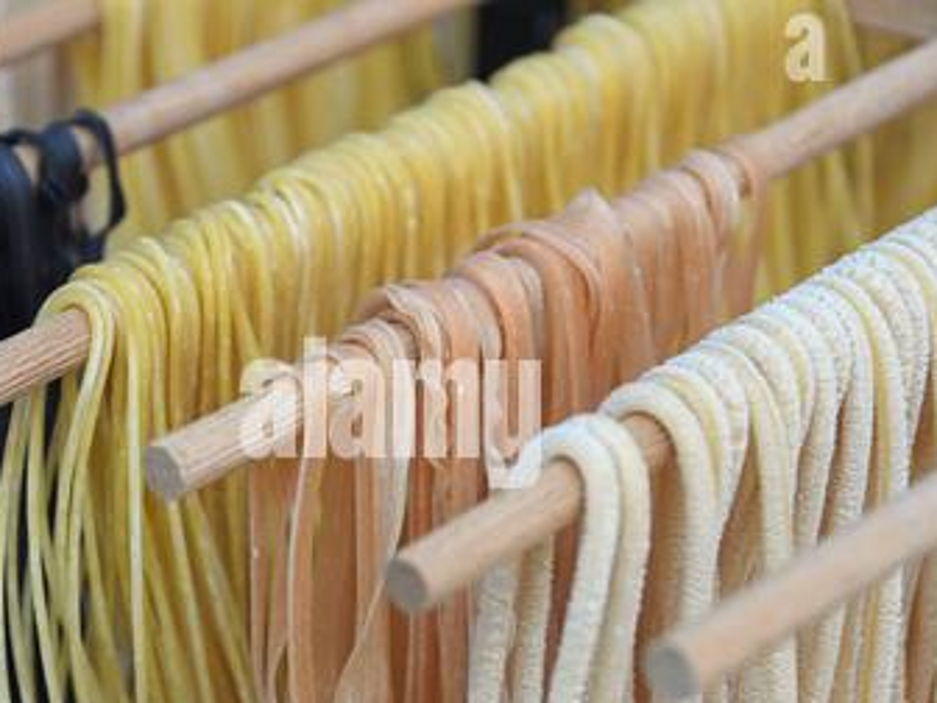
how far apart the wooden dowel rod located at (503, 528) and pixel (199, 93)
0.252 meters
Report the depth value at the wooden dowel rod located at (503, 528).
0.744 meters
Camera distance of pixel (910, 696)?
0.862 meters
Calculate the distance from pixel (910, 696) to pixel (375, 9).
0.270 meters
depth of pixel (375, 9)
0.990 meters
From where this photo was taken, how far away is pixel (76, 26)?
0.992 meters
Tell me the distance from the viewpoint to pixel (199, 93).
0.952 meters
